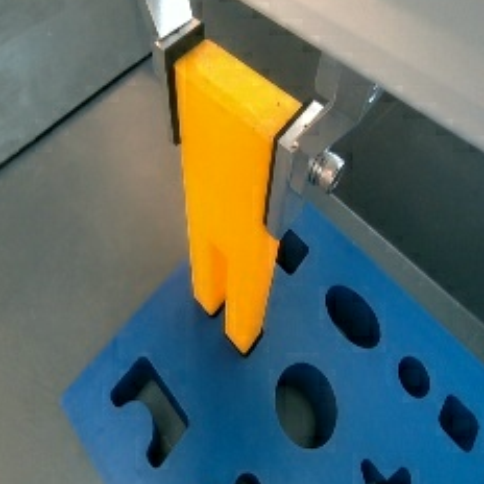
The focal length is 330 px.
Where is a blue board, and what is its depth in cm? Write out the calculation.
Location: (399, 405)
Endpoints: (101, 354), (468, 354)
Span in pixels = 468 - 101 = 367 px
Actual span ≈ 27.1 cm
Distance from the camera = focal length · actual span / span in pixels = 330 · 27.1 / 367 = 24.4 cm
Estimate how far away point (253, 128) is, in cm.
11.2
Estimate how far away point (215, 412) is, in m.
0.220
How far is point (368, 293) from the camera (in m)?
0.260
